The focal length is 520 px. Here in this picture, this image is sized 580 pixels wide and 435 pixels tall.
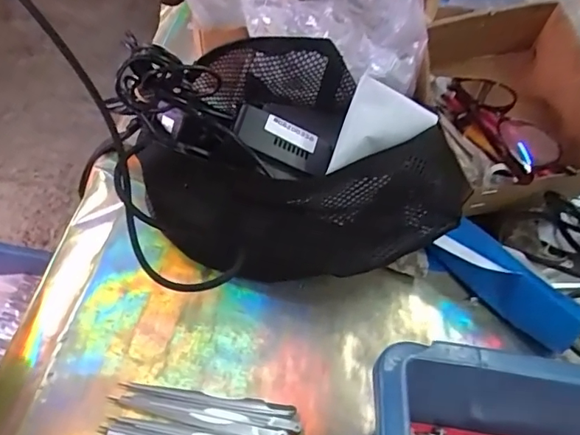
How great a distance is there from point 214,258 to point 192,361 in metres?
0.079

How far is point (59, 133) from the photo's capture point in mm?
1320

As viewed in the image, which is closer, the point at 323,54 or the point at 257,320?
the point at 257,320

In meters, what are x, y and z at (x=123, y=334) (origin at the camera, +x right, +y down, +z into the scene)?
(-0.112, 0.078, 0.343)

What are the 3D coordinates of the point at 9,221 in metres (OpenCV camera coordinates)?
(-0.618, 0.009, 1.108)

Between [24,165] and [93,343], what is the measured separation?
106.8 cm

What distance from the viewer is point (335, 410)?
1.086 feet

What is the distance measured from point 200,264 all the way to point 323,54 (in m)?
0.189

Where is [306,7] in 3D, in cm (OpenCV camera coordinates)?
(1.4, -17.2, 43.1)

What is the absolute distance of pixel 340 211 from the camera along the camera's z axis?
36.5 centimetres

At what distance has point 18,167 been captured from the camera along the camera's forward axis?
124.1 cm

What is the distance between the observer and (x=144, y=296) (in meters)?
0.367

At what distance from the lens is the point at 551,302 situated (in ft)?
1.189

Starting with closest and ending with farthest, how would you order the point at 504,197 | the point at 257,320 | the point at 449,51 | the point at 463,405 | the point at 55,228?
1. the point at 463,405
2. the point at 257,320
3. the point at 504,197
4. the point at 449,51
5. the point at 55,228

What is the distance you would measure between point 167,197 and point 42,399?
0.497ft

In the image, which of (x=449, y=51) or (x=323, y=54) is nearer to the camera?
(x=323, y=54)

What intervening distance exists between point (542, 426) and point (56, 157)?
4.112 ft

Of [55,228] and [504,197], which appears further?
[55,228]

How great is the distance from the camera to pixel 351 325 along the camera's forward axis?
37.7 centimetres

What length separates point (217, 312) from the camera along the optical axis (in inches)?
14.48

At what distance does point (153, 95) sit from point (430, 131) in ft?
0.673

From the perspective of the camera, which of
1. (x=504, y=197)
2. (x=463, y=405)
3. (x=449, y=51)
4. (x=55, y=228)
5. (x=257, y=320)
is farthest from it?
(x=55, y=228)

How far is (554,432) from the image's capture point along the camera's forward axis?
1.054 ft
